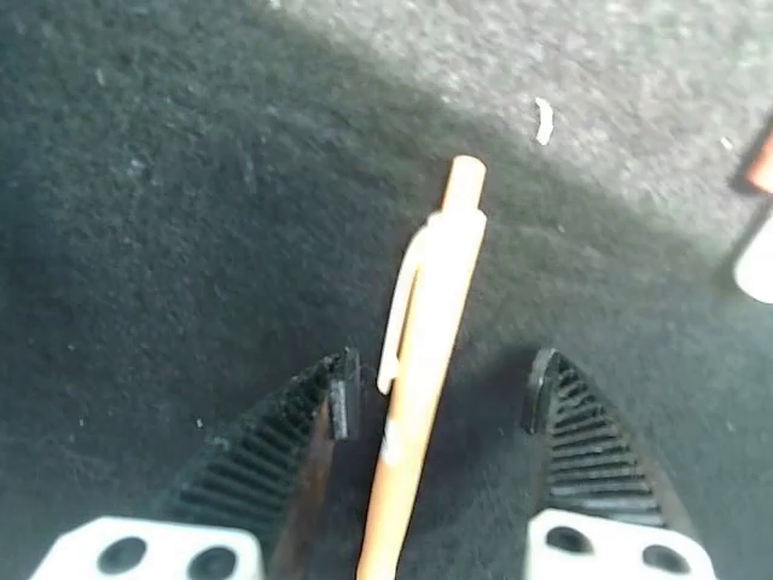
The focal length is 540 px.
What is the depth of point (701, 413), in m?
0.139
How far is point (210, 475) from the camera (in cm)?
9.1
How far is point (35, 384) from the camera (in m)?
0.139
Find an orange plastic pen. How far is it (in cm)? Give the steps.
Position in the image: (423, 351)
Opposite edges: (380, 359), (445, 376)
Span in pixels = sqrt((445 - 380)^2 + (376 - 359)^2) = 67 px
Actual span: about 1.6 cm
Distance = focal length * actual span / span in pixels = 540 * 1.6 / 67 = 12.9 cm
